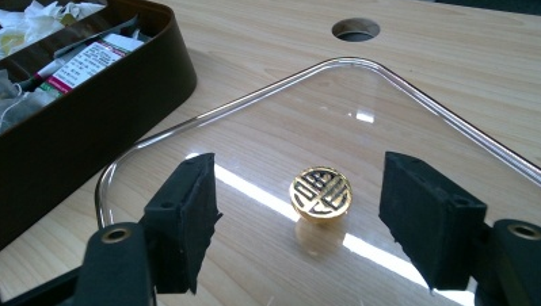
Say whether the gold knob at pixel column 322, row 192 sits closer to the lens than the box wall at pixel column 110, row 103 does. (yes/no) yes
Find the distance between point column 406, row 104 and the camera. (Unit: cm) Looks like 23.4 centimetres.
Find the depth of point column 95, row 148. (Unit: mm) It's roughly 217 millimetres from the lens.
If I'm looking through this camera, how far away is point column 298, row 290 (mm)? Roughly 157 millimetres.
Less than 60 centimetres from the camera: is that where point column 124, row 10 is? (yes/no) yes
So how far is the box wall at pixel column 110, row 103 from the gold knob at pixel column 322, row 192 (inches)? They're about 6.4 inches apart.
